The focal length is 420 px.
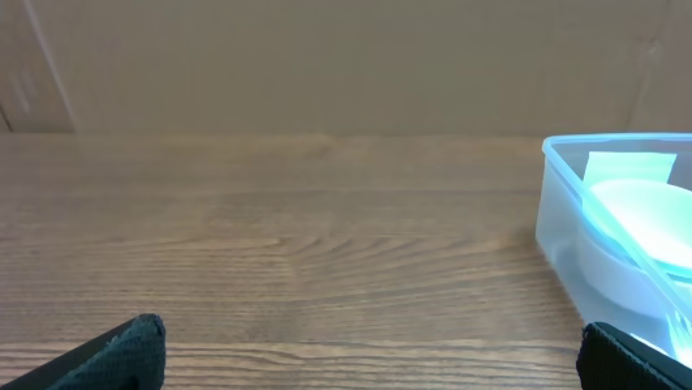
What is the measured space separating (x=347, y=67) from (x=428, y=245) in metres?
0.291

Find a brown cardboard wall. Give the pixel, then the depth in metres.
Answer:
[348, 42], 0.550 metres

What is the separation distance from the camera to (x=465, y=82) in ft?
1.865

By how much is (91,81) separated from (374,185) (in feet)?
1.398

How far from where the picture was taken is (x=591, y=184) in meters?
0.368

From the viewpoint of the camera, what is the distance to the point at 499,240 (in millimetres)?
394

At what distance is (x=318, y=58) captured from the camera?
1.850 feet

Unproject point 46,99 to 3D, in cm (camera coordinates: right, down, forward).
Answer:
(-42.3, -13.5, 62.2)

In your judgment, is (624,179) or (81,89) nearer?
(624,179)

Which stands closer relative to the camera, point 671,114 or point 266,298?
point 266,298

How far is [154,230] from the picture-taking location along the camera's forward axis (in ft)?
1.407

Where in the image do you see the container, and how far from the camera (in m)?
(559,211), 0.342 m

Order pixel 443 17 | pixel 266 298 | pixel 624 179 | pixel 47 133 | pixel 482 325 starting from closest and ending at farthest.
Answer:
pixel 482 325 < pixel 266 298 < pixel 624 179 < pixel 443 17 < pixel 47 133

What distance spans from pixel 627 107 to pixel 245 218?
0.542 metres

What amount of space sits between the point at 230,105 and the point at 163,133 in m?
0.114

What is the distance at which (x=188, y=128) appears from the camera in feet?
2.068

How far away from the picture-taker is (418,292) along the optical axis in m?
0.342

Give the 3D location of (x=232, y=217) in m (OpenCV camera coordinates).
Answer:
(-0.116, 0.023, 0.445)

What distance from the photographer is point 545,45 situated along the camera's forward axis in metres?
0.536
